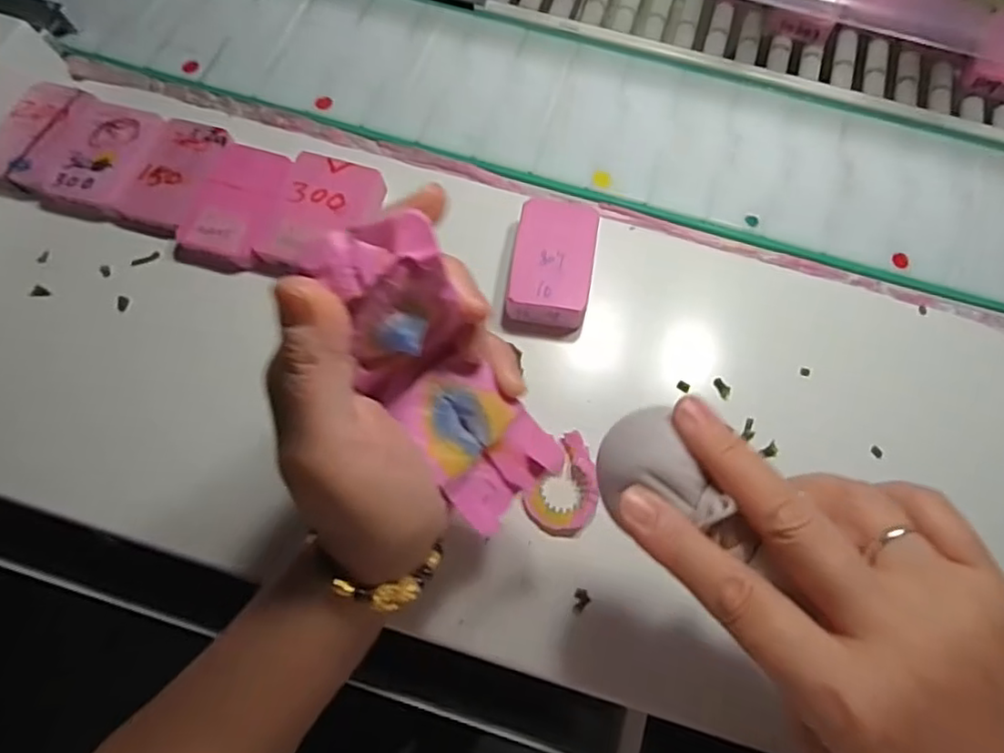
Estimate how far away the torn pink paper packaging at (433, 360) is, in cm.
23.3
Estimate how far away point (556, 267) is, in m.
0.36
